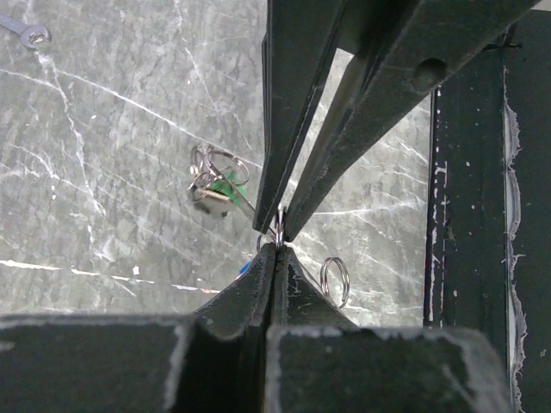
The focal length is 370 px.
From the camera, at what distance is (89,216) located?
0.369 meters

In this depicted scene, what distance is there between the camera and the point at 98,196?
37.4 cm

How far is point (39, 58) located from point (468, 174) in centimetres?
48.4

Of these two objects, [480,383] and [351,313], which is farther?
[351,313]

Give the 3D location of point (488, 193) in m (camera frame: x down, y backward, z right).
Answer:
(-0.012, -0.317, 0.188)

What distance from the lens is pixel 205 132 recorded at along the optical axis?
1.246 feet

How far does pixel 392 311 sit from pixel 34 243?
0.339m

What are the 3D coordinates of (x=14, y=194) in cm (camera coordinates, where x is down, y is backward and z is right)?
(-1.3, -38.9, -26.5)

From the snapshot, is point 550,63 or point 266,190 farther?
point 550,63

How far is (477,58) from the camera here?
35.9 centimetres

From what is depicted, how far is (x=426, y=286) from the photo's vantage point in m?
0.304

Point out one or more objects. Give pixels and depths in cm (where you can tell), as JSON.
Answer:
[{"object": "small ring", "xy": [334, 280]}, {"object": "green key", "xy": [225, 187], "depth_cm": 35.7}]

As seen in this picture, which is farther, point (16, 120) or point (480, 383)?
point (16, 120)

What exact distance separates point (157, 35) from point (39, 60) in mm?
142

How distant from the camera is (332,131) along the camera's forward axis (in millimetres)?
107

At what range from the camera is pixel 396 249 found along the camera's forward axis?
317mm

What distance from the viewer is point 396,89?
0.302ft

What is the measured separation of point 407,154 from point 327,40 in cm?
27.7
